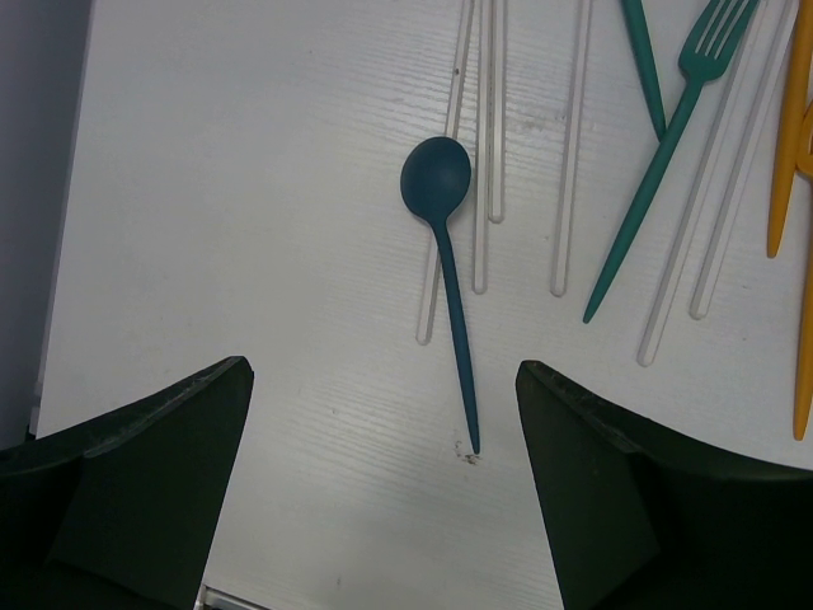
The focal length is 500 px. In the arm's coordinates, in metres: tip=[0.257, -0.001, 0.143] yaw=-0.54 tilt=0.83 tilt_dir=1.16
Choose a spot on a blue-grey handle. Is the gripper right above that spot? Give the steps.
Blue-grey handle: at (441, 234)
Going straight down, the gripper lands at: (425, 328)
Offset right in the image ~ 0.009 m
Offset up in the image ~ 0.051 m
Image right, in the arm's axes = (cos(yaw), sin(yaw)) = (cos(-0.54), sin(-0.54)) = (0.858, -0.514)
Image up, in the arm's axes = (-sin(yaw), cos(yaw)) = (0.514, 0.858)
Move = offset right * image right + offset up * image up = 0.009 * (0.858, -0.514) + 0.051 * (0.514, 0.858) = (0.034, 0.039) m
New position = tip + move = (0.257, -0.001) + (0.034, 0.039) = (0.291, 0.038) m
Length of the move = sqrt(0.034**2 + 0.039**2) = 0.052 m
Lined up (within 0.02 m)? 0.052 >= 0.02, so no
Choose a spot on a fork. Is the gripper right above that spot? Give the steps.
Fork: at (713, 41)
Going straight down, the gripper lands at: (425, 328)
Offset right in the image ~ 0.141 m
Offset up in the image ~ 0.143 m
Image right, in the arm's axes = (cos(yaw), sin(yaw)) = (cos(-0.54), sin(-0.54)) = (0.858, -0.514)
Image up, in the arm's axes = (-sin(yaw), cos(yaw)) = (0.514, 0.858)
Move = offset right * image right + offset up * image up = 0.141 * (0.858, -0.514) + 0.143 * (0.514, 0.858) = (0.194, 0.050) m
New position = tip + move = (0.257, -0.001) + (0.194, 0.050) = (0.451, 0.049) m
Length of the move = sqrt(0.194**2 + 0.050**2) = 0.200 m
Lined up (within 0.02 m)? 0.200 >= 0.02, so no
